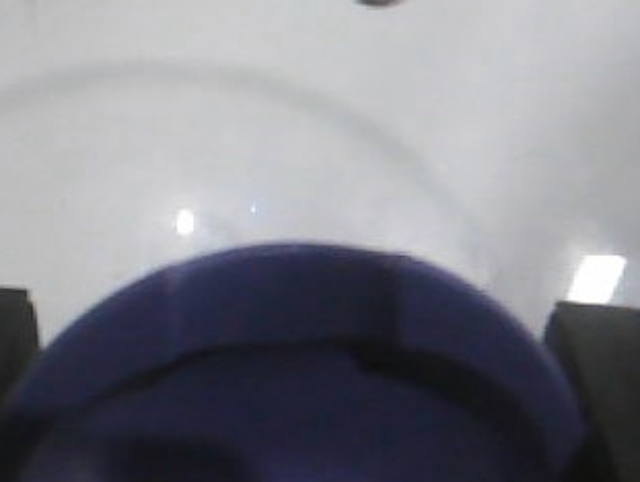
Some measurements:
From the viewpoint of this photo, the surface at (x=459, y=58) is 24.2cm away.
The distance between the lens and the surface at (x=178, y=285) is 8.8cm.
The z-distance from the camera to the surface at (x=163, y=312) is 8.9cm.
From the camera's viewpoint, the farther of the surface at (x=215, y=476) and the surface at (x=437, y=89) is the surface at (x=437, y=89).
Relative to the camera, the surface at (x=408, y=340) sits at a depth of 9.2cm.
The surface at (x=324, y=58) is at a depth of 23.6cm.
